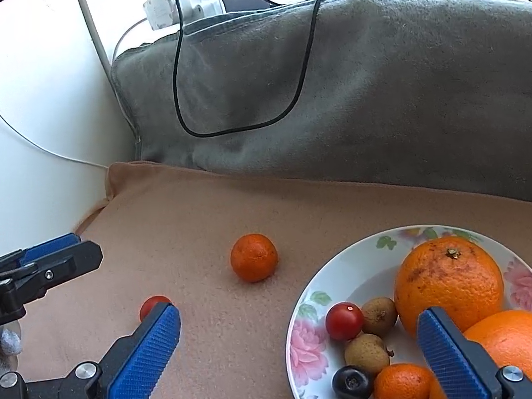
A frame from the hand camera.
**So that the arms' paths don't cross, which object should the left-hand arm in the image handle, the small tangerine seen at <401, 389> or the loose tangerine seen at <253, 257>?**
the loose tangerine

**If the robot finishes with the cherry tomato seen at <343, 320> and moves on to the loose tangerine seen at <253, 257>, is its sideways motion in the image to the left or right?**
left

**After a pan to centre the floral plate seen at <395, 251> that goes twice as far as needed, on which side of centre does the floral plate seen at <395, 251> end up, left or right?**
left

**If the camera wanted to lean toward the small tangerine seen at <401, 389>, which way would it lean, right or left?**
right

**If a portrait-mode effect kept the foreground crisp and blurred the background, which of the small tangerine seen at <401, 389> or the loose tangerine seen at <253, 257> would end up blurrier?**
the loose tangerine

